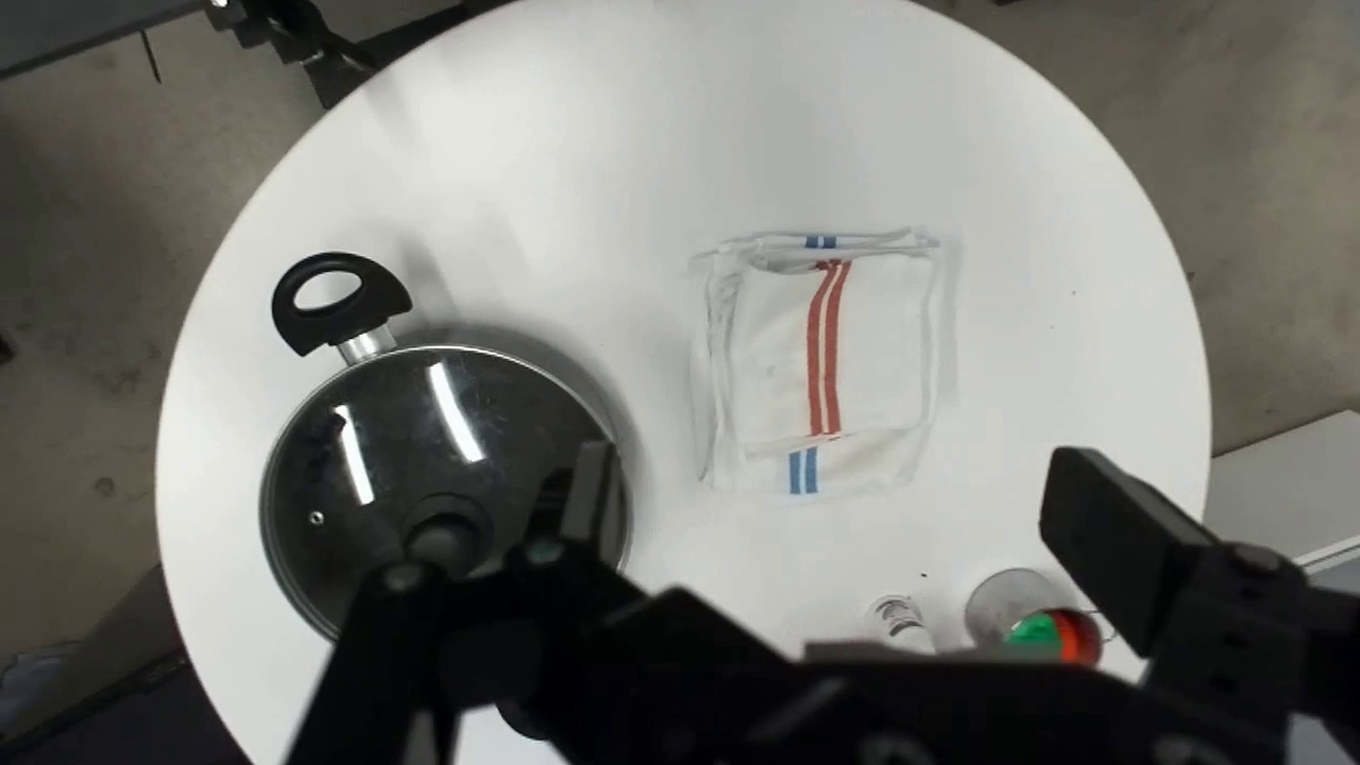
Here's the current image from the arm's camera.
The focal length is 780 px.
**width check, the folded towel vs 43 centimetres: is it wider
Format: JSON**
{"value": false}

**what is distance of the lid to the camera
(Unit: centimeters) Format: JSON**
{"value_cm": 52.3}

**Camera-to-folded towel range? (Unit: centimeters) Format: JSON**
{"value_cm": 59.5}

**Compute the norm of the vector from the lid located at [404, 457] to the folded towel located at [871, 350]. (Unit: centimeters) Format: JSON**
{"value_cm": 34.7}

